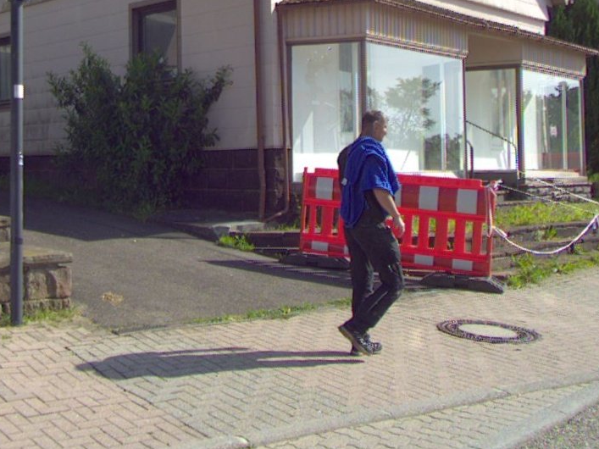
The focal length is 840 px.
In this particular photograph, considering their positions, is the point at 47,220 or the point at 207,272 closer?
the point at 207,272

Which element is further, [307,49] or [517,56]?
[517,56]

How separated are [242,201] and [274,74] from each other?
179cm

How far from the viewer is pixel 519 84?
59.8ft

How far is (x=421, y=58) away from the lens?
49.1 ft

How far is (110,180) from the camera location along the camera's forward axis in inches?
496

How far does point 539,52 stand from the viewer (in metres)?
16.2

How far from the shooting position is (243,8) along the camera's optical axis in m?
12.0

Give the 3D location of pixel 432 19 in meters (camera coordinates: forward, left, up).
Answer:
(13.14, -1.94, 2.97)

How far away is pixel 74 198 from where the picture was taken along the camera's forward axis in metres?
12.9

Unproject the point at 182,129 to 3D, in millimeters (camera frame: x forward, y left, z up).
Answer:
(12345, 1724, 1347)

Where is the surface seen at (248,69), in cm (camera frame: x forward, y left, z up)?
(1205, 73, 211)

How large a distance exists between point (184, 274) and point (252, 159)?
350cm

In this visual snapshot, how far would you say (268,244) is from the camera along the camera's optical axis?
1099 cm

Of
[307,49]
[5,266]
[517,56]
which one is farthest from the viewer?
[517,56]

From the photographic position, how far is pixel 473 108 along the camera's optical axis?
16584 mm

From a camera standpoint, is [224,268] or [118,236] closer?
[224,268]

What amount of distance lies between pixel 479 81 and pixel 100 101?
26.1 feet

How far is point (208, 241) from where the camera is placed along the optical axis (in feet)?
35.6

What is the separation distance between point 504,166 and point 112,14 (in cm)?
759

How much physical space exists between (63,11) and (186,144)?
13.7ft

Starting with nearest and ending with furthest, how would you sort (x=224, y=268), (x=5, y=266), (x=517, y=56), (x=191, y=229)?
(x=5, y=266) → (x=224, y=268) → (x=191, y=229) → (x=517, y=56)

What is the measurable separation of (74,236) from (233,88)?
134 inches
